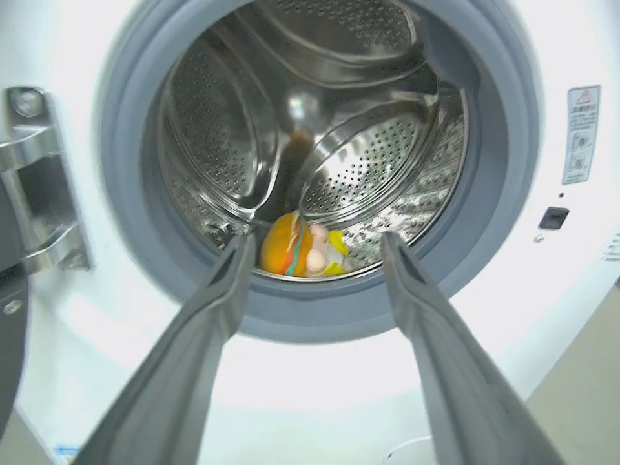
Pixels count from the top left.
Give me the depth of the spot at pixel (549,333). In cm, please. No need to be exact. 33 cm
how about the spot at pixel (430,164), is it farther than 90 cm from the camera no
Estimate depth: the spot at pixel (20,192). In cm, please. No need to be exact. 22 cm
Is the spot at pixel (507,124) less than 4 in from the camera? no
